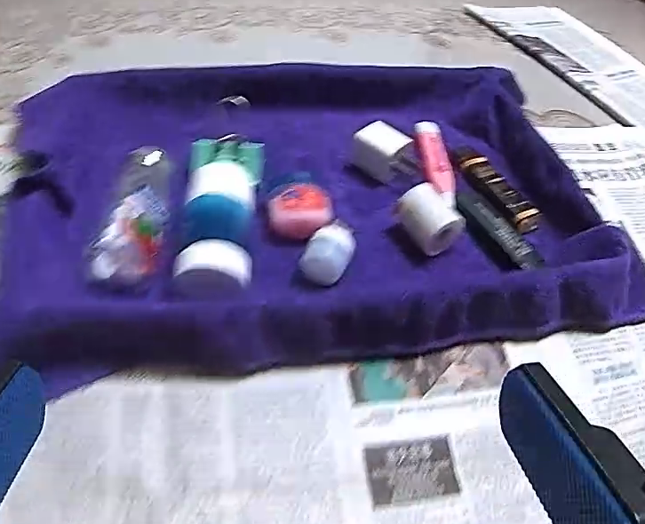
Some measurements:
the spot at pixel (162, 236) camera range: 273mm
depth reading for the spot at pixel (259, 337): 239mm
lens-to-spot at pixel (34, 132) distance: 300mm
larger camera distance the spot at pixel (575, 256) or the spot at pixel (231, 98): the spot at pixel (231, 98)
